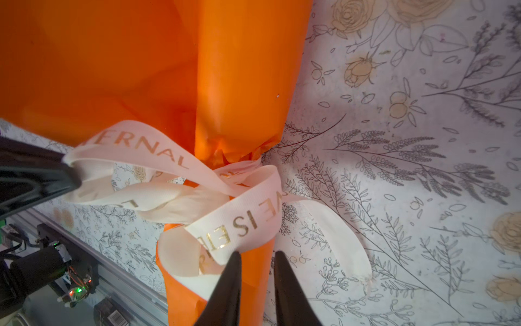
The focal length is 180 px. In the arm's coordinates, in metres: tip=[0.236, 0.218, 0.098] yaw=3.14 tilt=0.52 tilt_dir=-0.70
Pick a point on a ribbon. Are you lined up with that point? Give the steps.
Ribbon: pixel (226, 225)
Where the gripper would land: (291, 204)
Error right in the image ≈ -0.012 m
Error up in the image ≈ 0.020 m, ignoring height (the point only appears below the landing spot because of the viewpoint)
Image right, in the arm's axes = (cos(yaw), sin(yaw)) = (cos(3.14), sin(3.14)) = (-1.000, 0.002)
Image up, in the arm's axes = (-sin(yaw), cos(yaw)) = (-0.002, -1.000)
Move = error right * image right + error up * image up = -0.012 * (-1.000, 0.002) + 0.020 * (-0.002, -1.000) = (0.012, -0.020) m
New position = tip + move = (0.236, 0.218) + (0.012, -0.020) = (0.248, 0.198) m
Distance to move = sqrt(0.012^2 + (-0.020)^2) = 0.023 m
Lined up (within 0.02 m)? 0.023 >= 0.02, so no
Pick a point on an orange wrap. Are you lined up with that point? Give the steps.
Orange wrap: pixel (199, 93)
Where the gripper would land: (291, 204)
Error right in the image ≈ -0.041 m
Error up in the image ≈ 0.084 m
Image right, in the arm's axes = (cos(yaw), sin(yaw)) = (cos(3.14), sin(3.14)) = (-1.000, 0.002)
Image up, in the arm's axes = (-sin(yaw), cos(yaw)) = (-0.002, -1.000)
Move = error right * image right + error up * image up = -0.041 * (-1.000, 0.002) + 0.084 * (-0.002, -1.000) = (0.041, -0.084) m
New position = tip + move = (0.236, 0.218) + (0.041, -0.084) = (0.277, 0.134) m
Distance to move = sqrt(0.041^2 + (-0.084)^2) = 0.093 m
Lined up (within 0.02 m)? 0.093 >= 0.02, so no
